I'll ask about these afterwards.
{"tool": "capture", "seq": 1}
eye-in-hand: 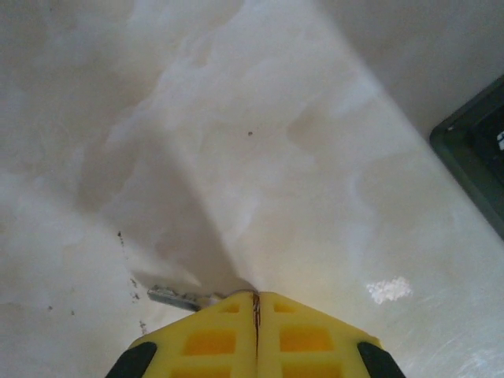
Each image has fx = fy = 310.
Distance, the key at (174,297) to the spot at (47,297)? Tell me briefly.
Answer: About 1.8 in, straight-line.
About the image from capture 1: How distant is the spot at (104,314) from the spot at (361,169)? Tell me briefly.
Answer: Roughly 3.8 in in a straight line.
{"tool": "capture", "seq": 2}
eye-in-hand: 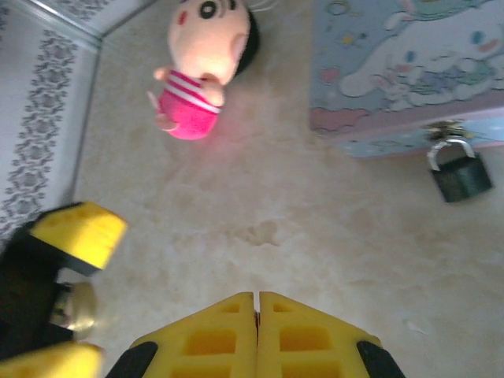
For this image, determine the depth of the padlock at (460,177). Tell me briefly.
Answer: Depth: 8.3 in.
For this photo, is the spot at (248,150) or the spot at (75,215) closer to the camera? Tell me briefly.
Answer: It's the spot at (75,215).
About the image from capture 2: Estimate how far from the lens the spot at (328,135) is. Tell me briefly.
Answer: Its depth is about 8.8 in.
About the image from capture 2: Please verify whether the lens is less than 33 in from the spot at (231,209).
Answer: yes
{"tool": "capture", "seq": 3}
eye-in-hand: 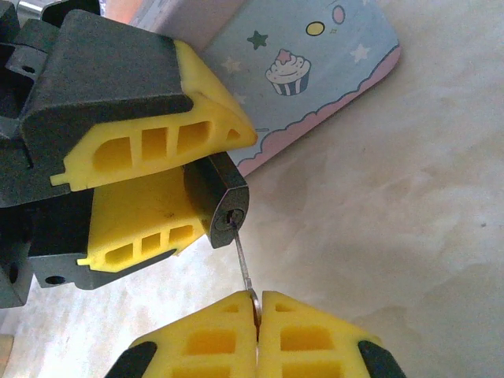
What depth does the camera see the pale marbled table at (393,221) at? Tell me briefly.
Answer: It's about 3.9 in away.
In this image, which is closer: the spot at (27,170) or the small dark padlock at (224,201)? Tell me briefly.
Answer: The spot at (27,170), I think.
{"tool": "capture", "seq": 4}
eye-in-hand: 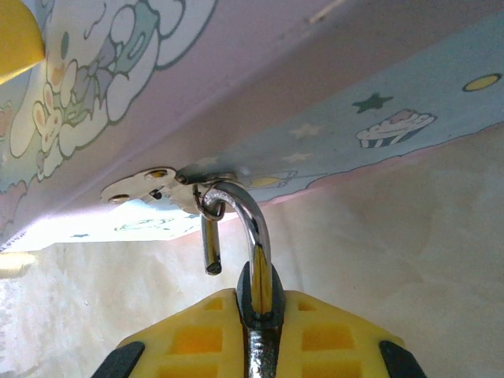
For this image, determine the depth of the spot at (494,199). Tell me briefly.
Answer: Close to 3.2 in.
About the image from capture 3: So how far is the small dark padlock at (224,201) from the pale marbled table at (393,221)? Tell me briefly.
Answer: It comes to 2.2 in.
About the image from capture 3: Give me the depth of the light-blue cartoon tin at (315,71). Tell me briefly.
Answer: Looks like 4.7 in.
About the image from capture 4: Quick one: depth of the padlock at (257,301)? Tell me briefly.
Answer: Roughly 3.0 in.
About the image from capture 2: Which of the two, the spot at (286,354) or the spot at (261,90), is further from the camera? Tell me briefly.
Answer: The spot at (261,90) is deeper.
